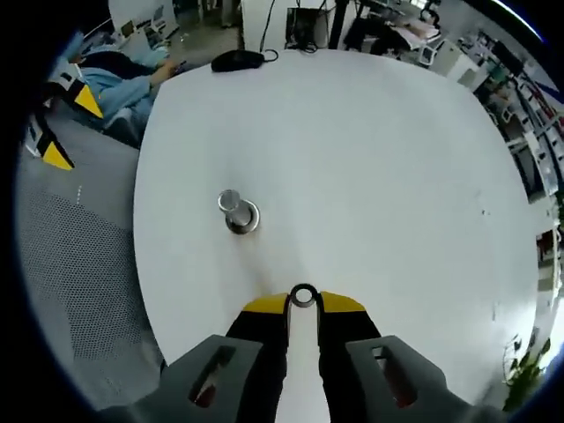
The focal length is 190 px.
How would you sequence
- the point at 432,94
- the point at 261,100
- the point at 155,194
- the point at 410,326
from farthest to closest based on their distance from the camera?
the point at 432,94, the point at 261,100, the point at 155,194, the point at 410,326

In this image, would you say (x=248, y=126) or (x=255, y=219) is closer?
(x=255, y=219)

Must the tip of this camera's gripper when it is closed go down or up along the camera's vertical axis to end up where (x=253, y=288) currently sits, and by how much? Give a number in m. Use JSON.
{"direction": "down", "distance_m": 0.026}

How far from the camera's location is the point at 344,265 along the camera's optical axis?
199 mm

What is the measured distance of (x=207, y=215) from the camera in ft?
0.67

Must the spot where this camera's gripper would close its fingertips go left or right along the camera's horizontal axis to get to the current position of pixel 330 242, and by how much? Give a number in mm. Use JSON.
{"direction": "right", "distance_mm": 27}

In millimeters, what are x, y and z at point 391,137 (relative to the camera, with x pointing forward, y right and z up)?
(259, 156, 122)

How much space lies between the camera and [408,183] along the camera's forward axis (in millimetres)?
237

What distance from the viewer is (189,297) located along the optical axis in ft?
0.57

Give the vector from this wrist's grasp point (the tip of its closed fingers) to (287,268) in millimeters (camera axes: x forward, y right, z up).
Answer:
(66, -20, -4)

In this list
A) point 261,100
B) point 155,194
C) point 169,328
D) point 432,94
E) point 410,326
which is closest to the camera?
point 169,328

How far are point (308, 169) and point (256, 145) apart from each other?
7.7 centimetres

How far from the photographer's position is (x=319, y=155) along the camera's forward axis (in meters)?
0.24

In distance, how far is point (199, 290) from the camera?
0.586 ft

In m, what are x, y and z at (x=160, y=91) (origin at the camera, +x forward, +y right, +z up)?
(0.271, -0.306, 0.275)

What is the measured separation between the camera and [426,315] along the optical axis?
7.27 inches

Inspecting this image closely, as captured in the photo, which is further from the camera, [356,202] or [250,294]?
[356,202]

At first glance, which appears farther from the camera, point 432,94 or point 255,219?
point 432,94

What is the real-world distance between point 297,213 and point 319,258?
0.06 meters

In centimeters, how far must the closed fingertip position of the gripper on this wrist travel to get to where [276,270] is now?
7.3

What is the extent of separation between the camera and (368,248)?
0.21m

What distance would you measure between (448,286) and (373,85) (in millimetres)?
400

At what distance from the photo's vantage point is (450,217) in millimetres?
229

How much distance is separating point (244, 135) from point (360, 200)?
0.18 m

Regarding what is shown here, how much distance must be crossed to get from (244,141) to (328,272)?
198 mm

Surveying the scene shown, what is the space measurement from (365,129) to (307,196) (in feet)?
0.49

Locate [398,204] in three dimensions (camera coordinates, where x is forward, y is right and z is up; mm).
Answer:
(226, 139, 12)
